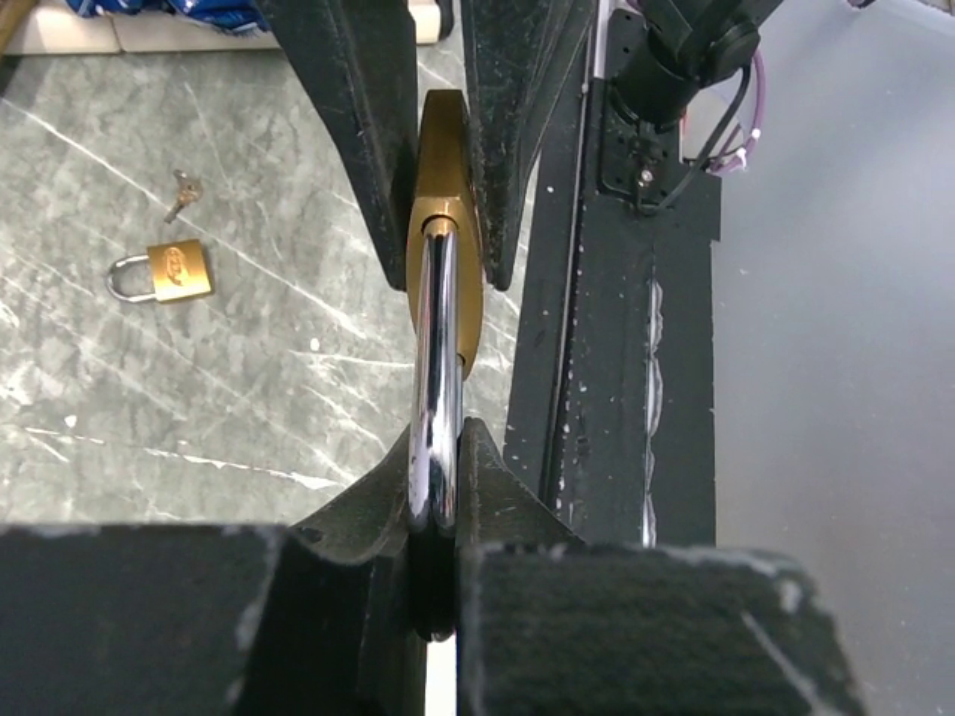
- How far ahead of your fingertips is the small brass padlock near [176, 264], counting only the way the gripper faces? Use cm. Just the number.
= 19.1
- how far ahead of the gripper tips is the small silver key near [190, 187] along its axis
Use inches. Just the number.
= 9.9
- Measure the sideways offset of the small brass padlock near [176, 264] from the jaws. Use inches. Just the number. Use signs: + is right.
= -7.1
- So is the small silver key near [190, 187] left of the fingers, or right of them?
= left
